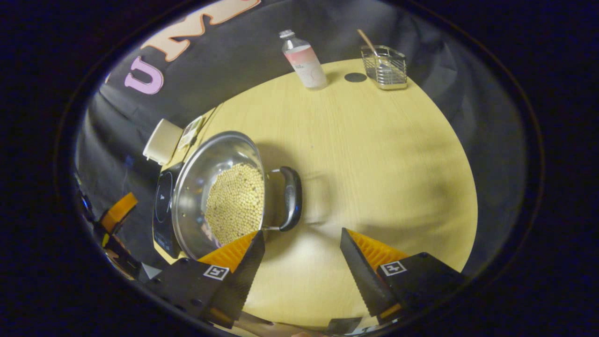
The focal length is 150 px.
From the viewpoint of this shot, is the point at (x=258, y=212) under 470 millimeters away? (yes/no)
Yes
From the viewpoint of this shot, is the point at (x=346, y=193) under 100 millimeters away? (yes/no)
No
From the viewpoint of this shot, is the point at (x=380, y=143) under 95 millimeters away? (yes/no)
No
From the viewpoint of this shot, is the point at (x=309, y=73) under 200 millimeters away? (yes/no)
No
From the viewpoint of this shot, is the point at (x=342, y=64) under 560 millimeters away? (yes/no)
Yes
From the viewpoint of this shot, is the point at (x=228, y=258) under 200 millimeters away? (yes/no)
Yes
